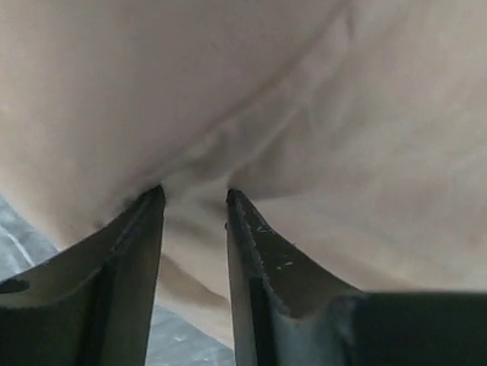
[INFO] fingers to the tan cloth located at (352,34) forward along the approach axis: 2.4 centimetres
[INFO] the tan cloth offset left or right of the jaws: 4.4 centimetres to the right
